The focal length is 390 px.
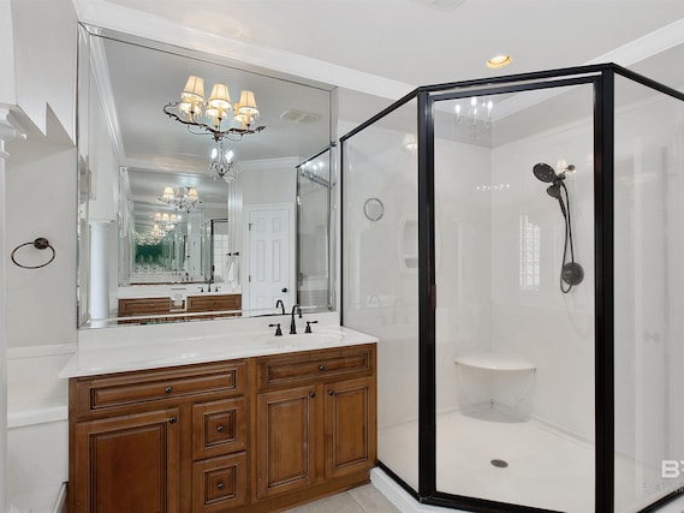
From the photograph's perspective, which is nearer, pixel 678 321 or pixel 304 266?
pixel 678 321

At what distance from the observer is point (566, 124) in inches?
91.6

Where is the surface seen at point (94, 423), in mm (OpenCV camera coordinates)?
(-1086, 735, 1759)

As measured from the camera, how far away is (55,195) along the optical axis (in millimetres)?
2108

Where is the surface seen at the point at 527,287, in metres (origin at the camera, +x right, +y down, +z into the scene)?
(1.42, 0.24, 2.93)

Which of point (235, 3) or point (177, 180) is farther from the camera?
point (177, 180)

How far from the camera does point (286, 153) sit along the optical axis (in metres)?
2.81

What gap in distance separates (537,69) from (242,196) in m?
2.23

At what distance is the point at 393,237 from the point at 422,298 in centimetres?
51

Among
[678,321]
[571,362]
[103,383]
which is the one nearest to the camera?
[103,383]

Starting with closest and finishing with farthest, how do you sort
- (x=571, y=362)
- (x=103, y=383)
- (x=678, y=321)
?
(x=103, y=383) < (x=678, y=321) < (x=571, y=362)

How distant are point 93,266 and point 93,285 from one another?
0.35 feet

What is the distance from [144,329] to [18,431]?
0.74 m

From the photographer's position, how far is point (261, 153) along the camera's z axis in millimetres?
2723

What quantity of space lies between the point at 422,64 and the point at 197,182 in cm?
171

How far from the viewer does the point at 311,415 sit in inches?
88.4

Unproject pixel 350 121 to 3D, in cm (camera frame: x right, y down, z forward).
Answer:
(7, -105, 303)

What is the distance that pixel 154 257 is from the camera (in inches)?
95.9

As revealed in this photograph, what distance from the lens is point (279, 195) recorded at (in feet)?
9.18

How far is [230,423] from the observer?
2026 millimetres

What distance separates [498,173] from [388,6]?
1433 mm

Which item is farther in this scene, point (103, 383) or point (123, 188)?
point (123, 188)

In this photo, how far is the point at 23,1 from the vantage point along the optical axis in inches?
55.6
